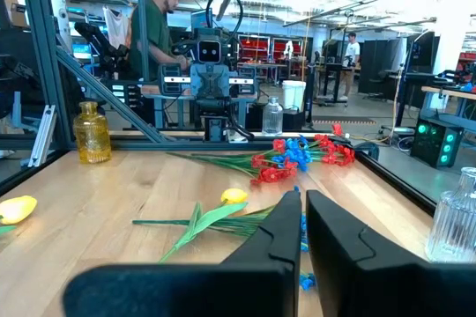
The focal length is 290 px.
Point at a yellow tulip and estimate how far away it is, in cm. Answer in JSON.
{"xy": [15, 208], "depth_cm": 38.3}
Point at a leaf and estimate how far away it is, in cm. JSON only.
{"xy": [7, 228], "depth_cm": 37.1}
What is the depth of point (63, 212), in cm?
41.8
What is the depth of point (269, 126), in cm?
87.0
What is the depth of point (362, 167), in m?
0.682
